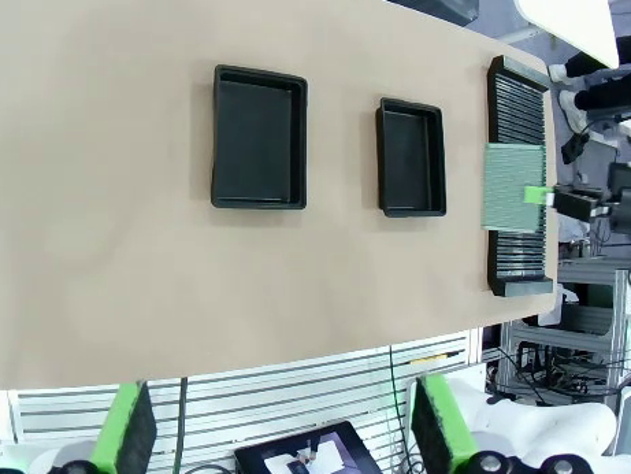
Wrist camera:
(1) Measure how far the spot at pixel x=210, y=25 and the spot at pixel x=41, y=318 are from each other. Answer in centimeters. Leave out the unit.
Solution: 45.0
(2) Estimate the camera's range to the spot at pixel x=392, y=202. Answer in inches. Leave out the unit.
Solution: 31.6
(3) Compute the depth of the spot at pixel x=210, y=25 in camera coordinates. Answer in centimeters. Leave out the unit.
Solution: 63.5
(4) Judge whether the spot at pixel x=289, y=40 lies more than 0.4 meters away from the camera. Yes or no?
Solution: Yes.
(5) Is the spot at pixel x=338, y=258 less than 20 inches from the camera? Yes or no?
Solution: No.
